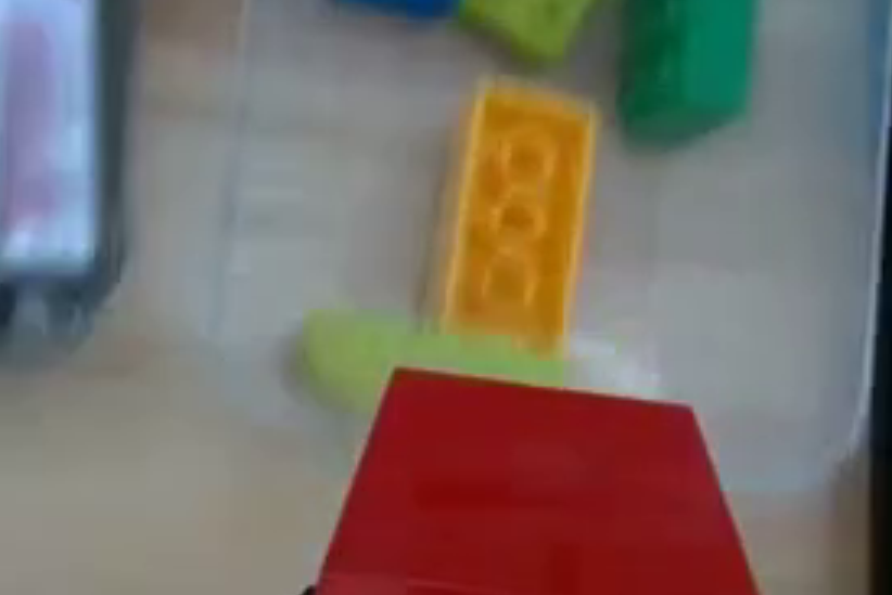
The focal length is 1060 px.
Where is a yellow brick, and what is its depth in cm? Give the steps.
Location: (506, 287)
Endpoints: (494, 333), (540, 93)
Size in the image = √((540 - 494)² + (333 - 93)²) = 244 px
Physical size ≈ 6.1 cm
Distance from the camera = focal length · physical size / size in the image = 1060 · 6.1 / 244 = 26.5 cm
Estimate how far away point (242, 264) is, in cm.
27.0
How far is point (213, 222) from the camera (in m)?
0.27
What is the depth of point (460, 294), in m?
0.26
